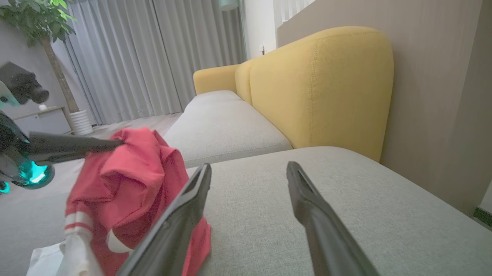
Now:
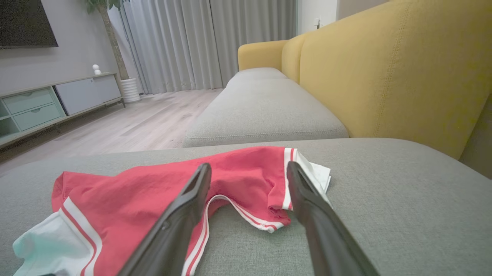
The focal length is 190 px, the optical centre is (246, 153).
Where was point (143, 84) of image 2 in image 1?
[95, 115]
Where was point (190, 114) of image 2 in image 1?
hidden
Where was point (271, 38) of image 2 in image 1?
[224, 63]
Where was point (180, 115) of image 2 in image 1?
hidden
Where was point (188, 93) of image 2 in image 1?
[147, 120]
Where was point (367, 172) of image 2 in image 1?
hidden
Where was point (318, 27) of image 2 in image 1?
[263, 52]
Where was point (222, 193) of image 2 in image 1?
hidden
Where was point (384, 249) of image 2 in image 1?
[299, 233]
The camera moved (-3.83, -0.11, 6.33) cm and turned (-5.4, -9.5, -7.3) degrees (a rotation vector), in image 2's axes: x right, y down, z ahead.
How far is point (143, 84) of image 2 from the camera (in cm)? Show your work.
Match in image 1: (95, 115)
Lens distortion: small
Without the rotation = (95, 115) rotated by (5.4, 9.5, 7.3) degrees = (144, 85)
Parallax in x = 144 - 143 = 1 px, too small to triangulate
Estimated depth: about 359.5 cm
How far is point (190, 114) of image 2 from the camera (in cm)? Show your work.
Match in image 1: hidden, so can't triangulate
Estimated depth: about 213.1 cm
